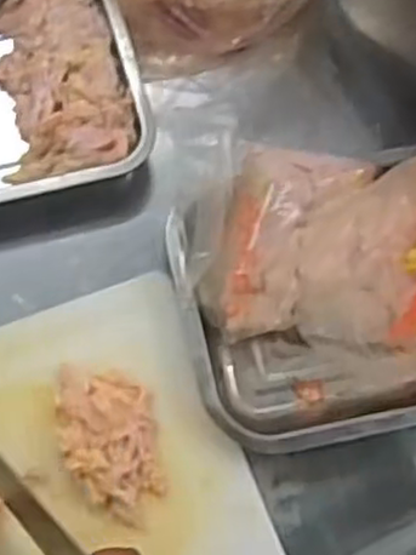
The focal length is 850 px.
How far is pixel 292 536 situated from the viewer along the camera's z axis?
2.056 feet

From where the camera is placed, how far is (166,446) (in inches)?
24.77

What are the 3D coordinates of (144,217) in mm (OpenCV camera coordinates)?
(-53, -50, 705)

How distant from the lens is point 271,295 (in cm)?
63.2

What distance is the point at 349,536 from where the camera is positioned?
63.3 centimetres

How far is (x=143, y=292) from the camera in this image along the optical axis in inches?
25.42

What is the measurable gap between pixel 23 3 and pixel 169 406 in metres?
0.359

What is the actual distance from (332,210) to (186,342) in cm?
14.5

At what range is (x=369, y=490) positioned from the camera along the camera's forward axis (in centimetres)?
64.9

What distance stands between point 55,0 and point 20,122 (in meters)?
0.112

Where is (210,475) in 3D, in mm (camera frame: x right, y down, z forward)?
(0, 137, 626)

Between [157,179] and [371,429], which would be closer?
[371,429]

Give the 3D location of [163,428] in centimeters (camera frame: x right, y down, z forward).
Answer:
(-3.3, 10.7, 63.1)

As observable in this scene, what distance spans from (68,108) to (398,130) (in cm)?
34.1

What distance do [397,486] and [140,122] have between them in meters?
0.328

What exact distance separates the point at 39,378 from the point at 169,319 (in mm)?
105

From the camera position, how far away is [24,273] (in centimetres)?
66.1

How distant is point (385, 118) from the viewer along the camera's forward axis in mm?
836

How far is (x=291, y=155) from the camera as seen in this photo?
65.2 centimetres
